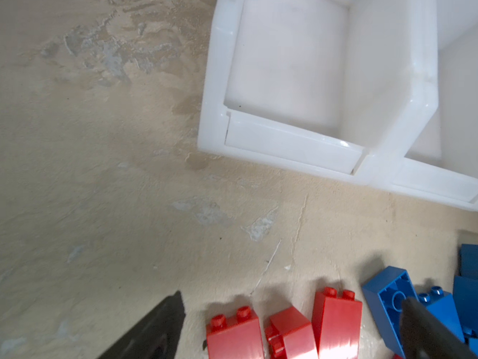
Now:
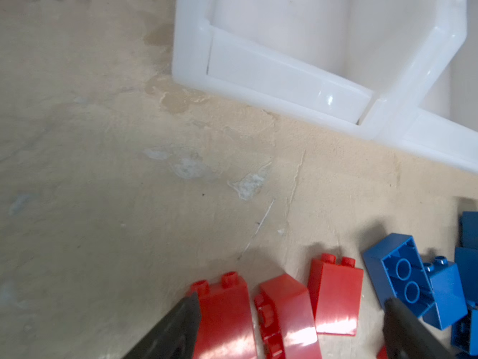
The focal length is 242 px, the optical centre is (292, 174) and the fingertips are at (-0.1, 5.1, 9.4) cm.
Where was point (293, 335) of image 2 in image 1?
out of view
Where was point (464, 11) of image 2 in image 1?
[436, 84]
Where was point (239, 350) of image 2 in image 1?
out of view
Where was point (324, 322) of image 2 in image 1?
[327, 351]
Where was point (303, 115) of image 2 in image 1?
[304, 169]
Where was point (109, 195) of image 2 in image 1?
[144, 243]
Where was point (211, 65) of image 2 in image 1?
[227, 138]
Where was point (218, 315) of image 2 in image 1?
[234, 344]
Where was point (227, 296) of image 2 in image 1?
[241, 328]
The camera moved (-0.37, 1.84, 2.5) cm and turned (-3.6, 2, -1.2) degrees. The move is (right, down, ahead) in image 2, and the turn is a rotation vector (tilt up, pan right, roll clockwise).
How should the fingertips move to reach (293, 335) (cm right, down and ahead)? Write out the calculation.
In image 1: out of view, so can't triangulate
Estimated depth ≈ 12.4 cm
Right of the camera ≈ 0.1 cm
Down from the camera ≈ 7.8 cm
Offset = (right, down, depth) - fingertips = (0.1, 7.8, 12.4) - (-0.1, 5.1, 9.4) = (0.2, 2.7, 3.0) cm
Is that point where the fingertips would close? no
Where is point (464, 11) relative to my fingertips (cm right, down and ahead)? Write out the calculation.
In image 1: (436, 84)
Lens distortion: small
Without the rotation = (436, 84) rotated by (3.6, -2, 1.2) degrees = (430, 71)
Disparity in y = 71 - 11 = 60 px
Pixels from centre = 71 - 174 = -103 px
Depth = (focal length * move down - pixels from centre * move ahead) / disparity = (242 * 1.84 - (-103) * 2.5) / 60 = (445.28 - (-257.5)) / 60 = 702.78 / 60 = 11.7 cm
Right of the camera ≈ 8.4 cm
Down from the camera ≈ -7.4 cm
Offset = (right, down, depth) - fingertips = (8.4, -7.4, 11.7) - (-0.1, 5.1, 9.4) = (8.5, -12.5, 2.3) cm
Is that point where the fingertips would close? no
